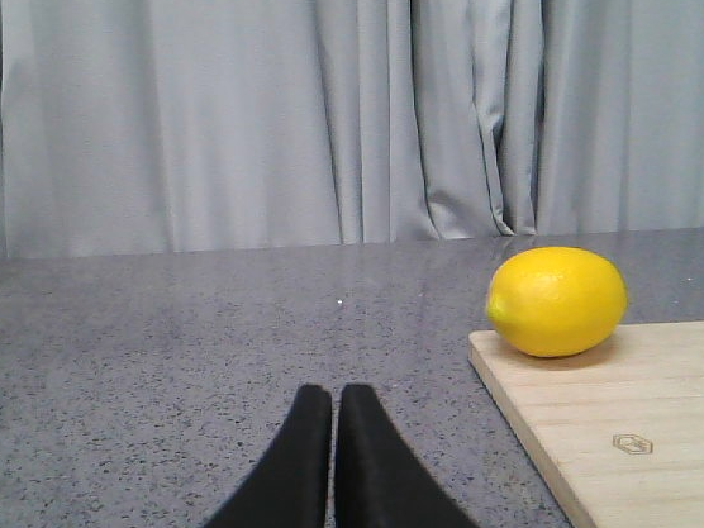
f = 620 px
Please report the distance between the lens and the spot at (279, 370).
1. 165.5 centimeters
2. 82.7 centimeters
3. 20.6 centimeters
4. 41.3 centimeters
4.
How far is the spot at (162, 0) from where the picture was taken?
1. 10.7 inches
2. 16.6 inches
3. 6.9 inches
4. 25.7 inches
4.
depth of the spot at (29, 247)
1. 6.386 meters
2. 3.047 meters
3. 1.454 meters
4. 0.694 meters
4.
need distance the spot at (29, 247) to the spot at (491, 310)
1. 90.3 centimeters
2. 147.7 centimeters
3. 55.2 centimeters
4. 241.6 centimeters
3.
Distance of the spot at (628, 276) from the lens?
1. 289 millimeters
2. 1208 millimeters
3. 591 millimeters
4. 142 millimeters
3.
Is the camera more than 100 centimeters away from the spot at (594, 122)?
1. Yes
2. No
2.
